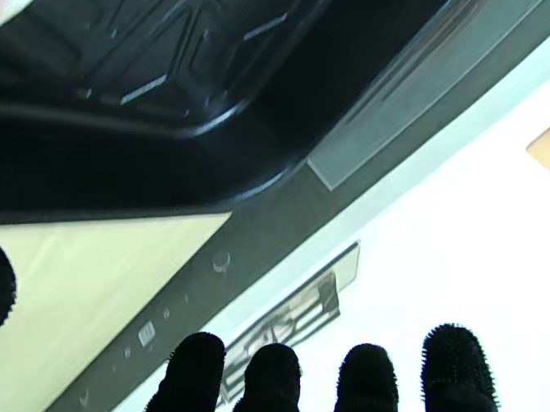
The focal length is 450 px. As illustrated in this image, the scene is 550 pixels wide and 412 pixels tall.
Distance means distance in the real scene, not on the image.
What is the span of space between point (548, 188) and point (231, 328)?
28.9cm

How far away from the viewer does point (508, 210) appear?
360 mm

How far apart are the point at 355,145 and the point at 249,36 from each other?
0.565 ft

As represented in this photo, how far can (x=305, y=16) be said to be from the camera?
0.275 metres

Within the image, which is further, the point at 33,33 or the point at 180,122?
the point at 180,122

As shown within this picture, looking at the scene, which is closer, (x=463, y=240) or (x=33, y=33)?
(x=33, y=33)

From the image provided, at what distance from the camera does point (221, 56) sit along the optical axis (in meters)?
0.265

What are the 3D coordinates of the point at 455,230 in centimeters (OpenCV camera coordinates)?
(13.7, 2.0, 37.3)

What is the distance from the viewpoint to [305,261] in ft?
1.386

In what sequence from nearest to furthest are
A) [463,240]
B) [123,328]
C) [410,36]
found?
[410,36] → [463,240] → [123,328]

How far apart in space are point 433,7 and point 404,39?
0.019 meters

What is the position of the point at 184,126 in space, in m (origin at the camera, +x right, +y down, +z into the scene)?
(-0.057, -0.050, 0.281)

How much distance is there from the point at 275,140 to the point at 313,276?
6.69 inches

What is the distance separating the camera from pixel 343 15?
270 millimetres

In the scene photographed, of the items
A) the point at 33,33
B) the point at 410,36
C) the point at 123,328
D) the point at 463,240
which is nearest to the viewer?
the point at 33,33

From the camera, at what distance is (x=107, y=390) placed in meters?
0.505

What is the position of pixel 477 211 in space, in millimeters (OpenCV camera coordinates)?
(151, 5, 369)

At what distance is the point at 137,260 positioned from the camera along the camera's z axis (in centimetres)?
40.5

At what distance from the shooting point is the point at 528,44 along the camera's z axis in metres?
0.355

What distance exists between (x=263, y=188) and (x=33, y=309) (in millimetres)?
236

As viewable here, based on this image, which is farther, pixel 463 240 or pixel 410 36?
pixel 463 240

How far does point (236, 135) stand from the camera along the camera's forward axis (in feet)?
0.962

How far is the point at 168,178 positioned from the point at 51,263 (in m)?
0.146
